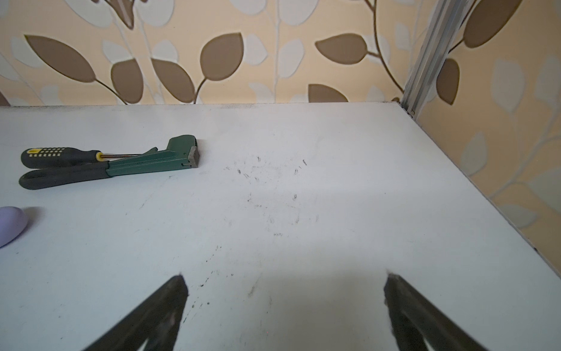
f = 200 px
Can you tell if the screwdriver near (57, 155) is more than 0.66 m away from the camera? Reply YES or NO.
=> NO.
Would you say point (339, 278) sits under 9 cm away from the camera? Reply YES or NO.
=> NO.
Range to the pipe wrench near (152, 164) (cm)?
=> 28.8 cm.
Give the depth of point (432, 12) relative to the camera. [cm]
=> 37.3 cm.
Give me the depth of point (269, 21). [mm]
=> 386 mm.
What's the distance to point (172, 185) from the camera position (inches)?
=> 11.0 in.
